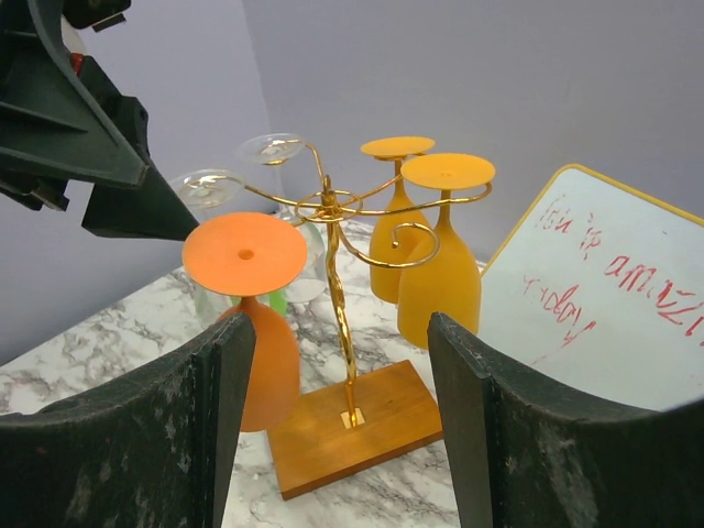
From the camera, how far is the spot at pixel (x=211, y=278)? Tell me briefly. Maybe 247 mm.
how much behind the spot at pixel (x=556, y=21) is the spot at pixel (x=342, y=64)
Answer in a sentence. My estimate is 251 mm.
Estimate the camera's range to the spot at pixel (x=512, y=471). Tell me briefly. About 69 mm.
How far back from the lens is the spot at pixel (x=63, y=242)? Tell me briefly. About 746 mm from the camera.
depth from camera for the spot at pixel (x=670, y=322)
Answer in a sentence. Its depth is about 433 mm.
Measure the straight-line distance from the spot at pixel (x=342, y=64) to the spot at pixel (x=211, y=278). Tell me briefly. Close to 678 mm.
